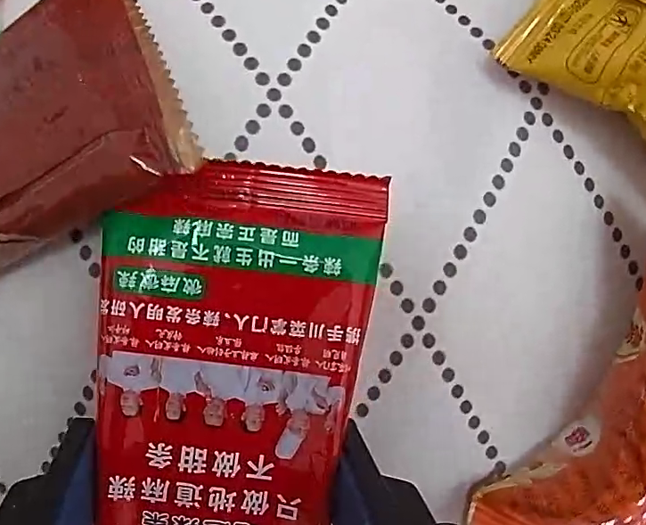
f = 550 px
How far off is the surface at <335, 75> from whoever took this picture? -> 13.7cm
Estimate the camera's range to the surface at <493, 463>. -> 12.6cm
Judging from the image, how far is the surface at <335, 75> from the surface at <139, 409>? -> 9.4cm
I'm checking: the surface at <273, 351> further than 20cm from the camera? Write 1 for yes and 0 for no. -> 0
